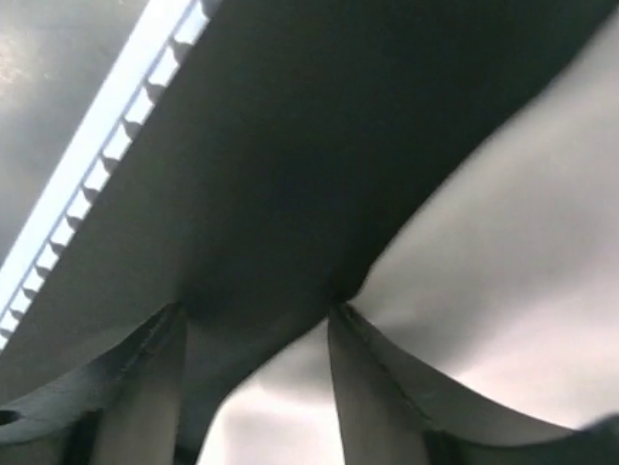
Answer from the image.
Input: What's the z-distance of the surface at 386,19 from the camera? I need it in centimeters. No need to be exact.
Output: Looks like 10cm.
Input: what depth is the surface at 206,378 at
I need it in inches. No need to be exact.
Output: Depth: 7in.
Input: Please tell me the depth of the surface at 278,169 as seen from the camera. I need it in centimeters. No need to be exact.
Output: Roughly 12cm.
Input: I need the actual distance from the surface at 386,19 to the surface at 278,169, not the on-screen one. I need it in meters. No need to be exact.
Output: About 0.04m apart.
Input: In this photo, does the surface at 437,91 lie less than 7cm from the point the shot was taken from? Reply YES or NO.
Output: NO
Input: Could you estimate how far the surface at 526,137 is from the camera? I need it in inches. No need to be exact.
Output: It's about 4in away.
